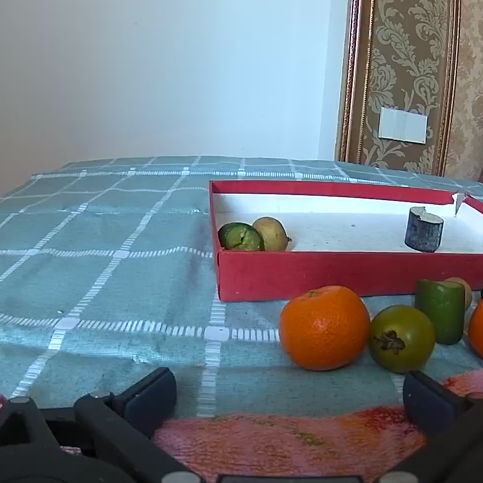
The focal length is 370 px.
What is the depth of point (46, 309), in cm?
19.6
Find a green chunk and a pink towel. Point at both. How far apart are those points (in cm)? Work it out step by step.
Green chunk: at (439, 301), depth ≈ 19.7 cm
Pink towel: at (359, 438), depth ≈ 12.1 cm
Gap in the image plane ≈ 7.5 cm
Depth gap = 19.7 - 12.1 = 7.6 cm
Total distance = √(gap in the image plane² + depth gap²) = √(7.5² + 7.6²) = 10.7 cm
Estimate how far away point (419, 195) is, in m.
0.43
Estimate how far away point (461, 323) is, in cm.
20.0
